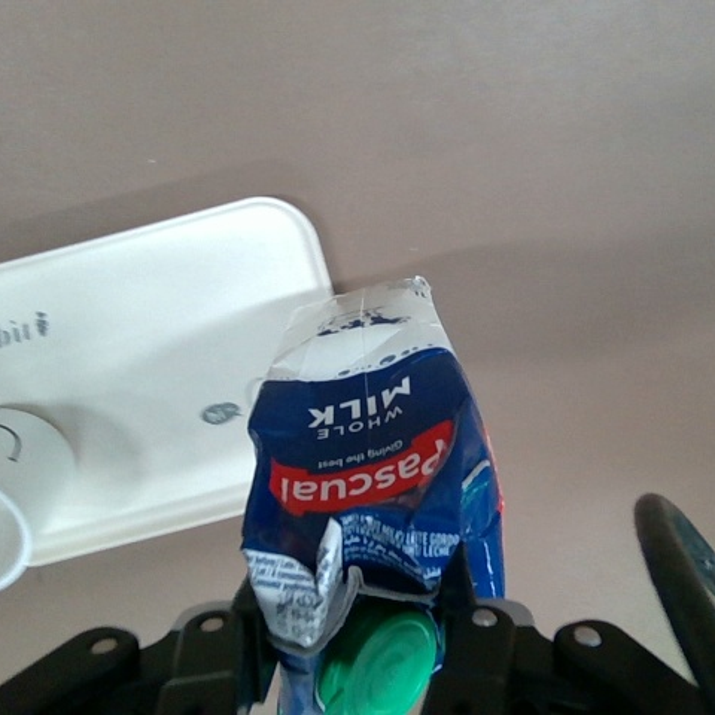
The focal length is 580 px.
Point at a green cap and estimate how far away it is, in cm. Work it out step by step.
Location: (382, 656)
Edges: (325, 656), (435, 656)
Apparent size = 435 − 325 = 110 px
Physical size ≈ 2.4 cm
Distance = focal length × physical size ÷ apparent size = 580 × 2.4 ÷ 110 = 12.7 cm
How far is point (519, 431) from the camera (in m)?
0.453
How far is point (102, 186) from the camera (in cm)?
35.9
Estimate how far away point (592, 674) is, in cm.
9.7
